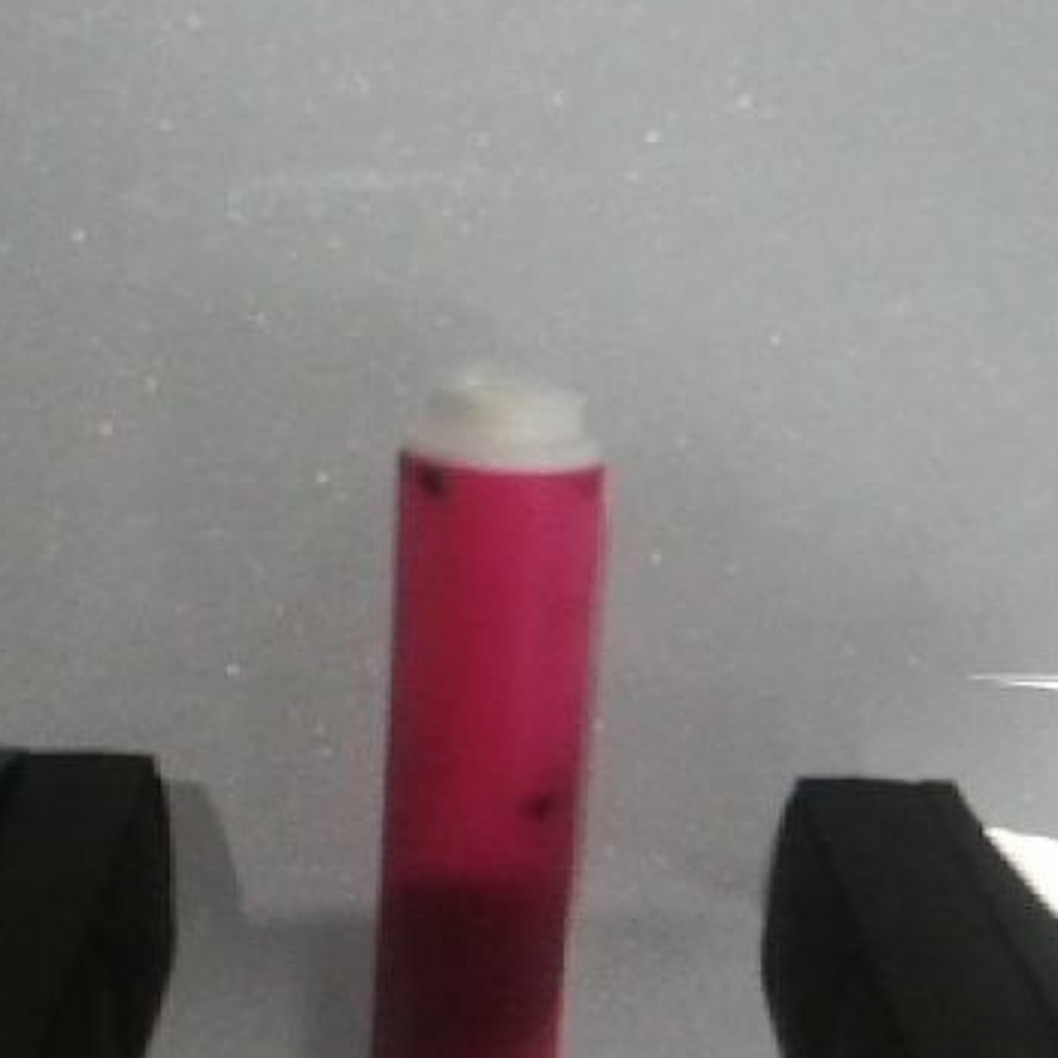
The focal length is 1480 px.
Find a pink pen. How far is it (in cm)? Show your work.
Position in the image: (483, 880)
Endpoints: (381, 848), (578, 857)
Apparent size = sqrt((578 - 381)^2 + (857 - 848)^2) = 197 px
Actual size ≈ 1.5 cm
Distance = focal length * actual size / apparent size = 1480 * 1.5 / 197 = 11.3 cm
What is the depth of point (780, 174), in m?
0.113
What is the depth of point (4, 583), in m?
0.120
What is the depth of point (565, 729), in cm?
10.8
